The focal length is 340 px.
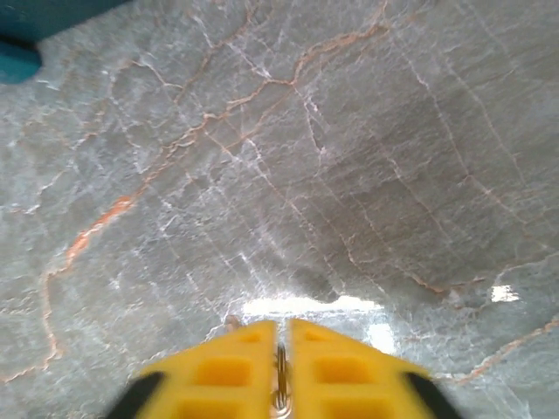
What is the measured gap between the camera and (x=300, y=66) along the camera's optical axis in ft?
0.345

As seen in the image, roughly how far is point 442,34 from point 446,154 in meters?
0.032

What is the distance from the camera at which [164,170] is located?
131mm

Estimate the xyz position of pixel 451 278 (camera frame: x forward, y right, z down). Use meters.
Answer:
(0.102, 0.050, 0.021)

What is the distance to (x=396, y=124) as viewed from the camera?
9.9 centimetres

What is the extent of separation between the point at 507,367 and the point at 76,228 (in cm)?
17.4

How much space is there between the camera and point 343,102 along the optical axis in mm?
103

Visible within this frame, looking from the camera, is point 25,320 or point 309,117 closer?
point 309,117

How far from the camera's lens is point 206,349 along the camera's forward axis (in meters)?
0.073

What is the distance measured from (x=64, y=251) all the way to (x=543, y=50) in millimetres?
194

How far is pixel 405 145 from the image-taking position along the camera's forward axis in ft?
0.325

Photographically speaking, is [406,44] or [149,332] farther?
[149,332]

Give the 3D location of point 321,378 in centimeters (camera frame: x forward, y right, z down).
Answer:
(7.3, 0.8, 3.7)

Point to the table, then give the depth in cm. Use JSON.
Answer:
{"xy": [393, 131], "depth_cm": 9.9}

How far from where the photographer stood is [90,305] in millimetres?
161

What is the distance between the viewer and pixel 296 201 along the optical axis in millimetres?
114

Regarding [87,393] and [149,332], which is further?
[87,393]

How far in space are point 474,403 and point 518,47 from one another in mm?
104

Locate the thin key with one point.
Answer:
(279, 377)
